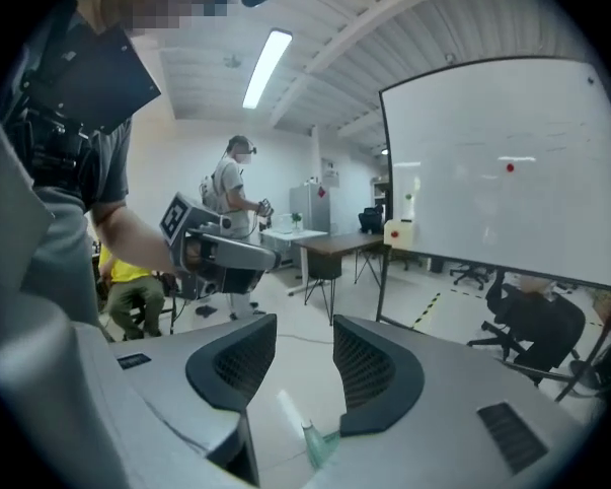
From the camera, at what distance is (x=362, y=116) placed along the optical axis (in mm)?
2794

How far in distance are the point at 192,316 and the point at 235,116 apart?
3764mm

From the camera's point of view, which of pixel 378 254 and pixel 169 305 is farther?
pixel 378 254

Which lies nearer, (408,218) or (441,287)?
(408,218)

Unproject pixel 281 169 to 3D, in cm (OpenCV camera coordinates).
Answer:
(-54.2, -166.2, 319.2)

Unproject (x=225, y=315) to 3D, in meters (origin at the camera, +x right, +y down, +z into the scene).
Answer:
(-1.039, 0.932, 1.796)

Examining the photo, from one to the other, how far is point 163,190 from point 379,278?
13.954 feet

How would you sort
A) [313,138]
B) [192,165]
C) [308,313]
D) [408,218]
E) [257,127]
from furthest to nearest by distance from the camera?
[313,138], [257,127], [192,165], [308,313], [408,218]

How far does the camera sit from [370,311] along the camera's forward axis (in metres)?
1.730

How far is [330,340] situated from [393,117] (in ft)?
6.007

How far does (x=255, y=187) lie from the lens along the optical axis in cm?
296.3

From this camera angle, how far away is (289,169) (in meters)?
3.288

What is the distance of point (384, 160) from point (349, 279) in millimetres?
4776

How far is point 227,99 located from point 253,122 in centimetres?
81.9

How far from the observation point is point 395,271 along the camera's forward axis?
9.283ft

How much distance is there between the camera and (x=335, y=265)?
2742 millimetres

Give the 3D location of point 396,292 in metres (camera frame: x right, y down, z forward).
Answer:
(1.352, 0.726, 2.065)

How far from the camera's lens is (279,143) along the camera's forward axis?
3094 millimetres

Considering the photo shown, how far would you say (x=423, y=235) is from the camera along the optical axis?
0.692m

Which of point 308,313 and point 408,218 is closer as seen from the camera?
point 408,218

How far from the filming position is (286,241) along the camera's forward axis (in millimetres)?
2051

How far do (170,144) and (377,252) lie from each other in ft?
17.768

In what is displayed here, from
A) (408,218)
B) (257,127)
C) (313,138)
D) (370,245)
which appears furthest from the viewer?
(313,138)
